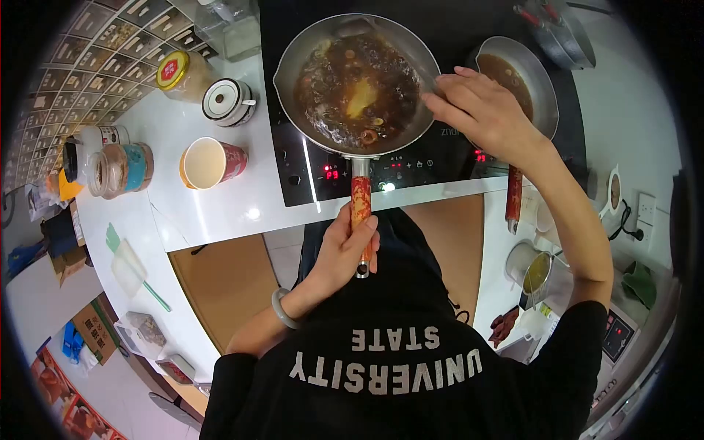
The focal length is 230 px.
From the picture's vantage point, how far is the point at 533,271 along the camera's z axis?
0.49 metres

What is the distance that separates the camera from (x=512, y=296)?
591 millimetres

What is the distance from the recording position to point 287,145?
34.6 cm

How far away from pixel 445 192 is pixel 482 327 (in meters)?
0.50

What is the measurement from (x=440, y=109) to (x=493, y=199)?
418 mm

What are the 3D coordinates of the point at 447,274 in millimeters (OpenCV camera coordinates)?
(386, 175, 779)

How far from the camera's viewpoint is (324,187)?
36.4 cm

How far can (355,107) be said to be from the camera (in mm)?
325

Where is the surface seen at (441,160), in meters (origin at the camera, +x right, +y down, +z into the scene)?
(0.170, -0.120, 0.363)

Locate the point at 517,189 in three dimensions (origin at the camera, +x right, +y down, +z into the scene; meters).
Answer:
(0.275, -0.062, 0.279)

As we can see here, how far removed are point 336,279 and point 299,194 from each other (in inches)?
6.64

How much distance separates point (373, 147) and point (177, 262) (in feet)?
2.02

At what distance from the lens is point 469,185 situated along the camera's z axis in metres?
0.46

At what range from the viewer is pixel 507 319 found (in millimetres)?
612

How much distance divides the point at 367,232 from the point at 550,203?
23.9 centimetres

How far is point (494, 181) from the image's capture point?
18.17 inches

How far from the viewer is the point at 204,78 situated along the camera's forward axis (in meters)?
0.29
